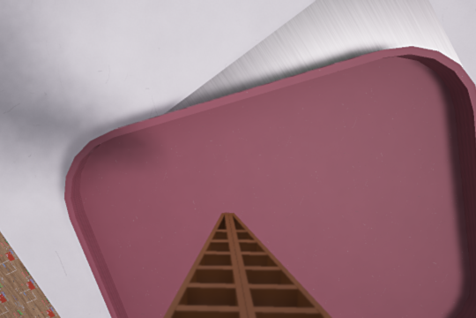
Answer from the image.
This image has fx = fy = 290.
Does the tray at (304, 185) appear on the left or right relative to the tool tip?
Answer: right
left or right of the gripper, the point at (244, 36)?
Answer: right
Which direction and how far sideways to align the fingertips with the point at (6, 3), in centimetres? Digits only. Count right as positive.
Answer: -16.5
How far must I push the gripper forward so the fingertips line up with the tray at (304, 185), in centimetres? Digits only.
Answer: 9.1
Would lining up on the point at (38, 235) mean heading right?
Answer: No
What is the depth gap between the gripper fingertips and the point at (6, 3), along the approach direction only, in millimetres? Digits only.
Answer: 92
